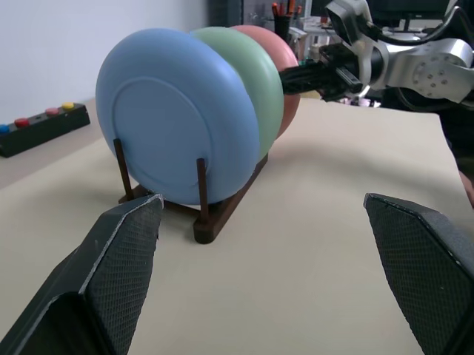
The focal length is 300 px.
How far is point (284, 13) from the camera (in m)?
1.244
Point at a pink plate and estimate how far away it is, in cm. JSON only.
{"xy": [278, 51], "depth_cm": 38.0}
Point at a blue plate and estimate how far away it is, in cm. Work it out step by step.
Position in the image: (176, 105)
Opposite edges: (120, 42), (236, 191)
Size in pixels = √((236 − 120)² + (191 − 42)²) = 189 px
Actual size ≈ 17.1 cm
Distance = focal length × actual size ÷ size in pixels = 300 × 17.1 ÷ 189 = 27.1 cm
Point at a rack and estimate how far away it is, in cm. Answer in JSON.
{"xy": [212, 216], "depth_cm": 31.6}
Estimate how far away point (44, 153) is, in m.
0.490
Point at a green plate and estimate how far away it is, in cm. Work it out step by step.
Position in the image: (255, 68)
Opposite edges: (220, 27), (278, 130)
Size in pixels = √((278 − 220)² + (130 − 27)²) = 118 px
Actual size ≈ 12.7 cm
Distance = focal length × actual size ÷ size in pixels = 300 × 12.7 ÷ 118 = 32.3 cm
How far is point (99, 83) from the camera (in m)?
0.280
